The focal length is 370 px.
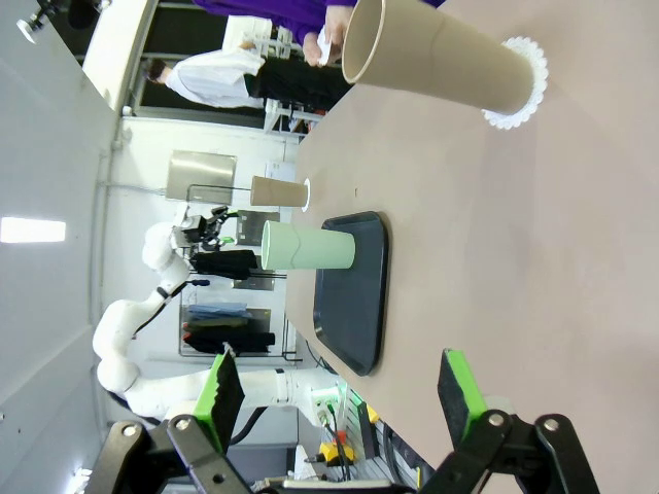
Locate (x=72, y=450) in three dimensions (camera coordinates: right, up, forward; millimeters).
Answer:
(-2515, -1852, 2601)

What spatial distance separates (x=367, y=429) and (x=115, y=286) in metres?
3.922

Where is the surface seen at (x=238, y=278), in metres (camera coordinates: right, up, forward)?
(-1.085, -0.241, 4.092)

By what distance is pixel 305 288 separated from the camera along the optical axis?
992mm

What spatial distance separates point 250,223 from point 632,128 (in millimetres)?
4338

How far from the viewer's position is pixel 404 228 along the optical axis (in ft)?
1.660

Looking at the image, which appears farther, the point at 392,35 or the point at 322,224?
the point at 322,224

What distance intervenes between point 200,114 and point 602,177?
4.715 m

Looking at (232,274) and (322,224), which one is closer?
(322,224)

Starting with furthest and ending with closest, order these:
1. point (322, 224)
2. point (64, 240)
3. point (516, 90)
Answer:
point (64, 240) → point (322, 224) → point (516, 90)

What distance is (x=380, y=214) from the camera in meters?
0.580

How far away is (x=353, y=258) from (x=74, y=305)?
348.6cm

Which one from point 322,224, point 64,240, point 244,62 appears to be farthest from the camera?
point 64,240

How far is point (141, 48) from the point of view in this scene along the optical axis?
387.7cm

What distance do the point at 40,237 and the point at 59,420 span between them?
162.2 cm

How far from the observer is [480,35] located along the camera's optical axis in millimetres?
251

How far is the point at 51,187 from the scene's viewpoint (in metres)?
2.434

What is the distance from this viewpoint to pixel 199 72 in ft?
6.957

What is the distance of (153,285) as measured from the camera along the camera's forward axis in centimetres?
396.1

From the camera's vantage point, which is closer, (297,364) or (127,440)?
(127,440)

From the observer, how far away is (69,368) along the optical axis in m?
2.774

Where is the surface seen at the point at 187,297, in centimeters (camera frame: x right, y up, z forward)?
(-170.6, -47.5, 409.0)

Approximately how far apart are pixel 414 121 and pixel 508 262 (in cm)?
26.4
